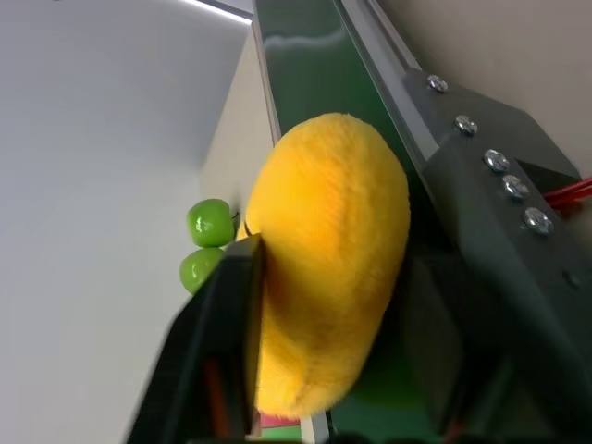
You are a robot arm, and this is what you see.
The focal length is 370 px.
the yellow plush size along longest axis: 0.085 m
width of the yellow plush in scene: 0.033 m
